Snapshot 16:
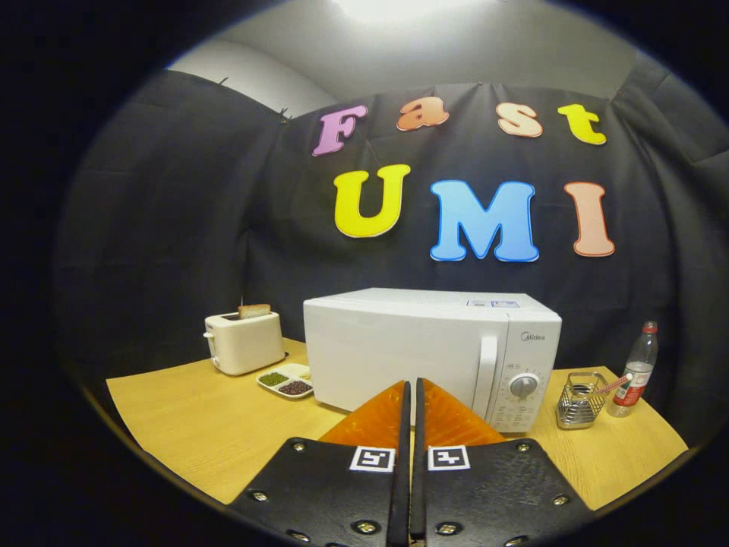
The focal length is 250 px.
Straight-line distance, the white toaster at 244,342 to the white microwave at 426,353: 19 in.
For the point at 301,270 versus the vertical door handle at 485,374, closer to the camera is the vertical door handle at 485,374.
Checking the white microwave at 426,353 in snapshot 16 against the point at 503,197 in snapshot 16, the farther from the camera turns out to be the point at 503,197 in snapshot 16.
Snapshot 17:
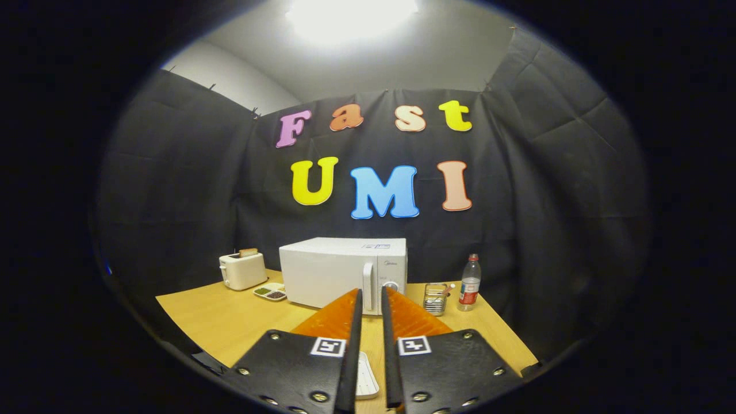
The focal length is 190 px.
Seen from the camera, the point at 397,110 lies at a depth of 40 in.
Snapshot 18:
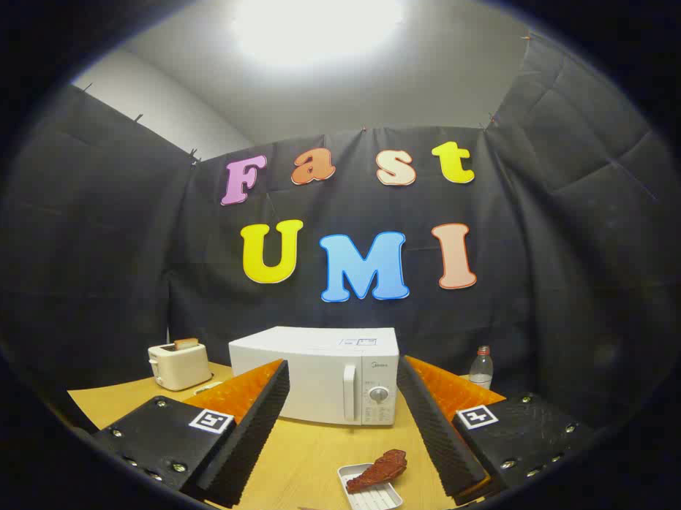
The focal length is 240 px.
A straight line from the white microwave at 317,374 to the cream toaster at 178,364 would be 19 in long.
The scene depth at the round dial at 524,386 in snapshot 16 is 9 in.
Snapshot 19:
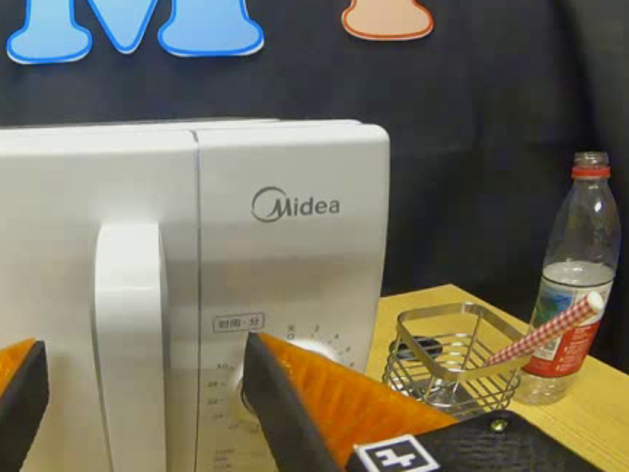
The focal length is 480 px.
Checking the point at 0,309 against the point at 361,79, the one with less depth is the point at 0,309.
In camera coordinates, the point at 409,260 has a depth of 28 in.
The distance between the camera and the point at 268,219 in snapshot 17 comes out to 41 in.
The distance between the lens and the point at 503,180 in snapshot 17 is 33 in.
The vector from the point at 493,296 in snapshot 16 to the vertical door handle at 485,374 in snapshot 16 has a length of 10 in.
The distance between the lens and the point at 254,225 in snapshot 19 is 6 in.
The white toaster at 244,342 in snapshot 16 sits 22 in from the camera.
